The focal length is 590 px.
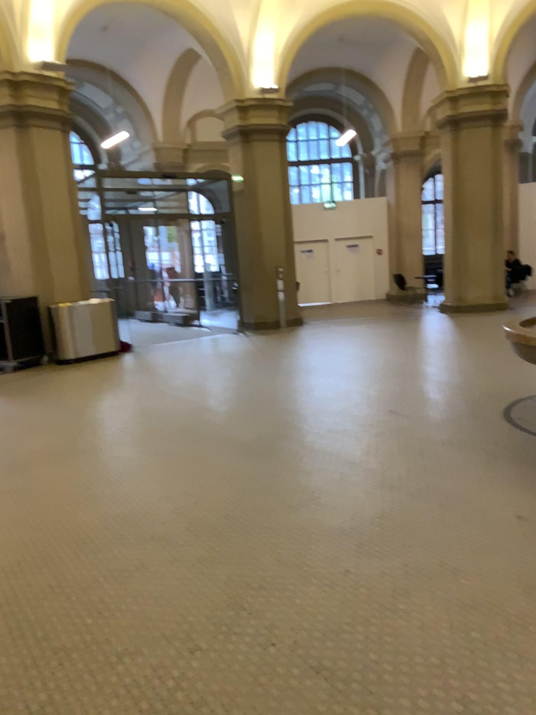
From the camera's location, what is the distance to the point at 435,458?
4.22m

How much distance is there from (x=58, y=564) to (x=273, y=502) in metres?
1.29

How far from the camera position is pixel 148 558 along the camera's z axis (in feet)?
10.1

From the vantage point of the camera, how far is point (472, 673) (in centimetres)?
210

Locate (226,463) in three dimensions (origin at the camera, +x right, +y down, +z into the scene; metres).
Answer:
(-0.32, 0.81, 4.45)

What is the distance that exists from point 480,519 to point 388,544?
1.92ft

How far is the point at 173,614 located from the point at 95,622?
0.34 metres

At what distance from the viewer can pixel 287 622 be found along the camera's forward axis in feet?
8.08

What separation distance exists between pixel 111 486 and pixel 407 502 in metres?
2.02

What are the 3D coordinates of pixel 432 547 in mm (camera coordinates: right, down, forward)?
(827, 971, 2988)

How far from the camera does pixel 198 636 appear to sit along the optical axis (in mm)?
2408

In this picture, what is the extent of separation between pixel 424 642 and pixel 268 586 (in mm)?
757

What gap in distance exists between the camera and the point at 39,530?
137 inches

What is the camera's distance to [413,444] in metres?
4.55

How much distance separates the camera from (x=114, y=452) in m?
4.85

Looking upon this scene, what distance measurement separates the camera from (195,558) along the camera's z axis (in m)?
3.04

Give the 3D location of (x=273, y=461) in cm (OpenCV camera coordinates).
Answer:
(3, 79, 445)
